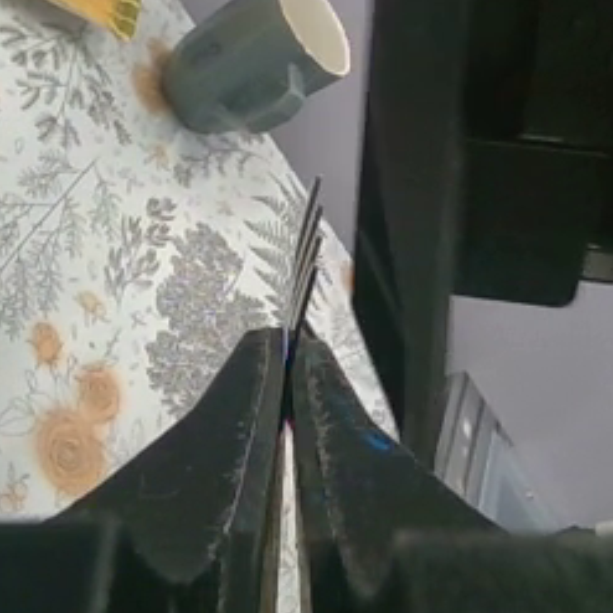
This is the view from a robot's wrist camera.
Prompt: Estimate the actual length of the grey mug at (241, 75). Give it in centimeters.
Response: about 12.8 cm

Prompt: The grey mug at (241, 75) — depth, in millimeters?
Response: about 629 mm

